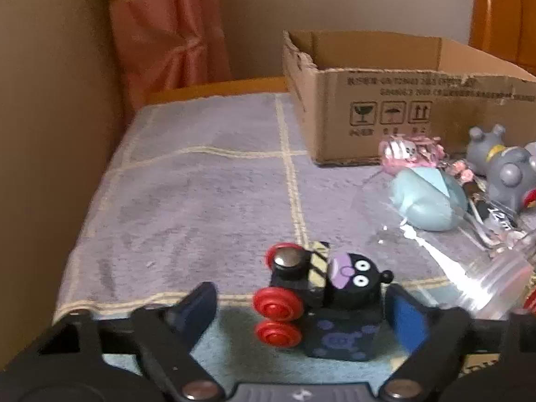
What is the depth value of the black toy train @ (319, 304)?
11.8 cm.
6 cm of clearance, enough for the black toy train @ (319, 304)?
Yes.
